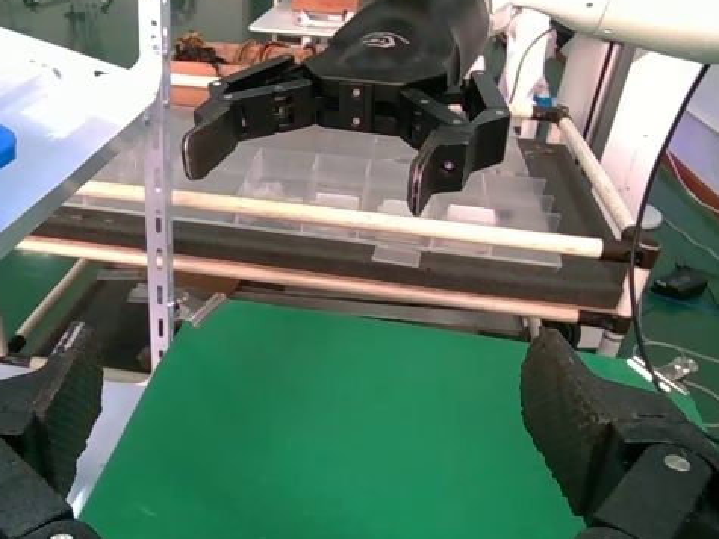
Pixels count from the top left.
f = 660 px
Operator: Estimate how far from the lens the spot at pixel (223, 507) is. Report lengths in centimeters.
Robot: 57.0
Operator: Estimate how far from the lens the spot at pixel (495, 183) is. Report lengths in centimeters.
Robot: 122.1
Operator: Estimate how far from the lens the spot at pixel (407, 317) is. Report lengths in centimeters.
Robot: 106.6
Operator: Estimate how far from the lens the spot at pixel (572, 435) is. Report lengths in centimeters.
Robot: 13.7
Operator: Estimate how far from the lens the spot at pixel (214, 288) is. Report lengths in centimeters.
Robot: 108.5
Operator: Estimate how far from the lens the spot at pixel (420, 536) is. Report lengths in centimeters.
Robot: 57.5
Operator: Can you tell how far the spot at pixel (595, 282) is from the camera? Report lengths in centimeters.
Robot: 100.7
